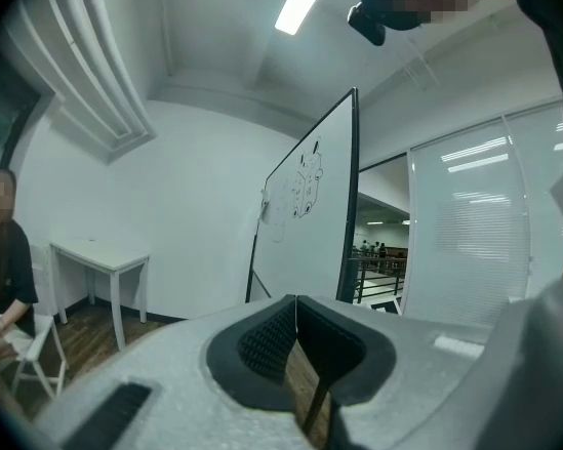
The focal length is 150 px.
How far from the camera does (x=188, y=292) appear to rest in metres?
1.503

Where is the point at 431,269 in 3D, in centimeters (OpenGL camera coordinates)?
(140.5, -43.4, -106.2)

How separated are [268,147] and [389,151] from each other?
1.654 m

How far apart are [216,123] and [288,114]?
41.97 inches

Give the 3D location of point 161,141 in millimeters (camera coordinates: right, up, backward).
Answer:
(-1389, 932, -1419)

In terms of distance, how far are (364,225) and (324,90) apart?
2.323 m

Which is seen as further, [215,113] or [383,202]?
[383,202]

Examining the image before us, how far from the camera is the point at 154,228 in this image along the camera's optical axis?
140.7cm

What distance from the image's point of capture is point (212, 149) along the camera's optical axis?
63.59 inches

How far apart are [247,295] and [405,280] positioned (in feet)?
5.588

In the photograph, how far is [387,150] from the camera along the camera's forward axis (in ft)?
5.737

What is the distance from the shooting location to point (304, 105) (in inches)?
82.94

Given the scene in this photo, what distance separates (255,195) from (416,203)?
180.1cm

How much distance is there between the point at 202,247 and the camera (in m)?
1.568

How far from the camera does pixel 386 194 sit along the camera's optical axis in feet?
7.694

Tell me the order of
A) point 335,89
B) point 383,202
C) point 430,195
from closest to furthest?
1. point 430,195
2. point 335,89
3. point 383,202

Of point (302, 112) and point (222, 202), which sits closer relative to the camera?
point (222, 202)

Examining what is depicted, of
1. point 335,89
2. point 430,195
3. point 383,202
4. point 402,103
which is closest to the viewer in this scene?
point 430,195

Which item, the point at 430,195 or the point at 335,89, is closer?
the point at 430,195

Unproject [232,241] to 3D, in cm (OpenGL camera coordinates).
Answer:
(-53.9, -18.0, -166.7)

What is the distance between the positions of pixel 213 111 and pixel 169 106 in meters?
0.579

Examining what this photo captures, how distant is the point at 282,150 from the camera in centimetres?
189.3

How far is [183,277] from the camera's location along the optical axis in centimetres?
149.3
